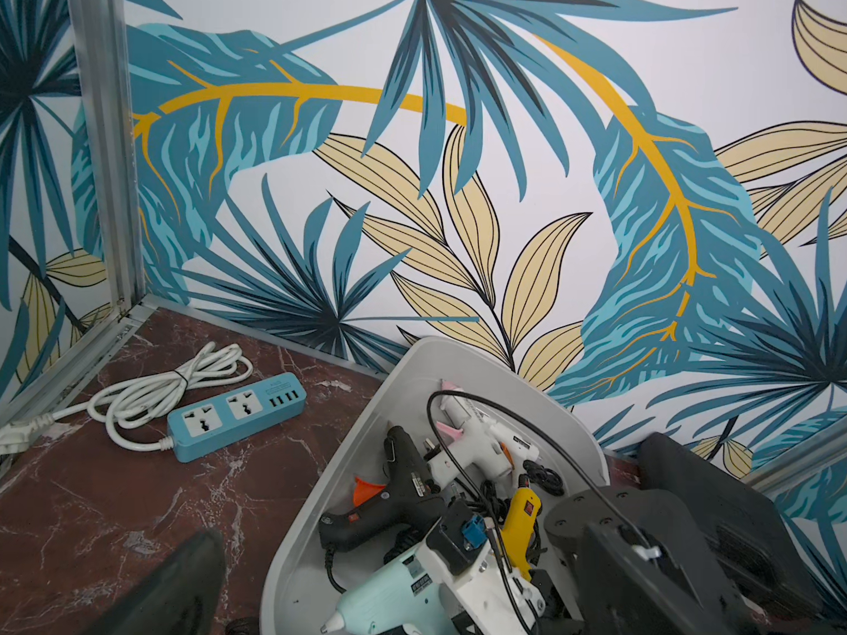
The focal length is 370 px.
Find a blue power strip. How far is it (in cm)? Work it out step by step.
Position in the image: (206, 425)
Edges: (228, 392), (246, 437)
Apparent size = sqrt((246 - 228)**2 + (437 - 392)**2) = 48 px
Real size ~ 5.6 cm
Depth = focal length * real size / apparent size = 370 * 5.6 / 48 = 43.2 cm
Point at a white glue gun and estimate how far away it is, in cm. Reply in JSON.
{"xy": [488, 446], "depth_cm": 54.2}
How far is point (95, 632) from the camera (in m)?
0.06
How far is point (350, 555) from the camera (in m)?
0.41
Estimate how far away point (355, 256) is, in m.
0.54
